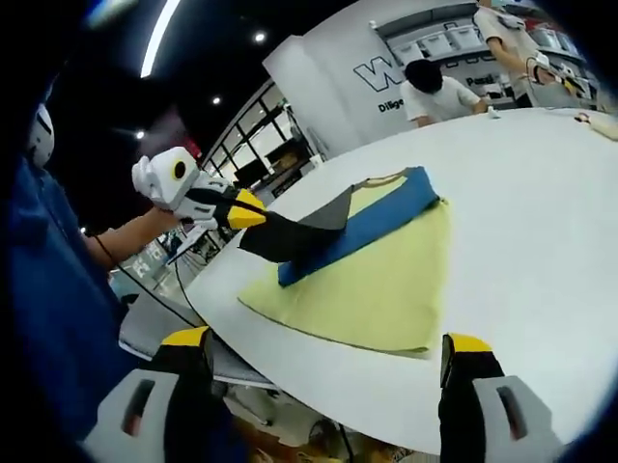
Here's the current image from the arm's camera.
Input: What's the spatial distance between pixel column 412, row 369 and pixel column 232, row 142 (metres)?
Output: 5.48 m
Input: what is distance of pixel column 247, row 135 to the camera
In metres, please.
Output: 4.03 m
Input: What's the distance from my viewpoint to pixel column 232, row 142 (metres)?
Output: 4.37 m
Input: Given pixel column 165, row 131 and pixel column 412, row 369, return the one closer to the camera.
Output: pixel column 412, row 369
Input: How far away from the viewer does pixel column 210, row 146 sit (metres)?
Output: 4.50 m
